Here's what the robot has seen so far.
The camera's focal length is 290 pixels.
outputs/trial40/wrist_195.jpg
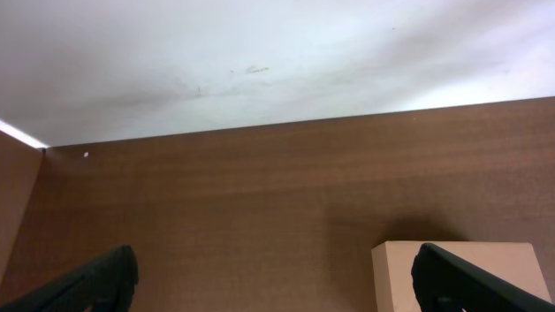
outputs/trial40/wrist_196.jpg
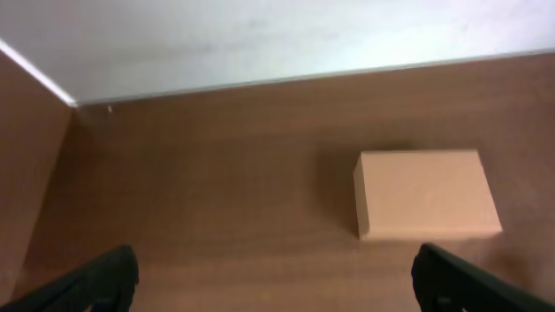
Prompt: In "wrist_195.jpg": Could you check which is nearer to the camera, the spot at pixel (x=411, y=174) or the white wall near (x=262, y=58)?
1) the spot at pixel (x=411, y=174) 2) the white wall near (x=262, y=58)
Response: 2

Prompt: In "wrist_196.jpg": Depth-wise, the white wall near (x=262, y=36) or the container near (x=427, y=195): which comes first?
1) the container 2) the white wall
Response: 1

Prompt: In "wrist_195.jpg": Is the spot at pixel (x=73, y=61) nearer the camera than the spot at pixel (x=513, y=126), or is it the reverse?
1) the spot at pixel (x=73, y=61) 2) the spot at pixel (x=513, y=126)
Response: 1

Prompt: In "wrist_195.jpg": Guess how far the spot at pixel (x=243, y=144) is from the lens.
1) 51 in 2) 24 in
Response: 2

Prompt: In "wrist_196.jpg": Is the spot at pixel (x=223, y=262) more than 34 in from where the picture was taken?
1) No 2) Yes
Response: 1

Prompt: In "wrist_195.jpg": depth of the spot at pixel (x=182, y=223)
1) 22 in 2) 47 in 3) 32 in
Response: 1

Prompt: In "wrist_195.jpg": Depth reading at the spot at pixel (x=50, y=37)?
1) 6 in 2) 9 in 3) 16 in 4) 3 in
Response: 3

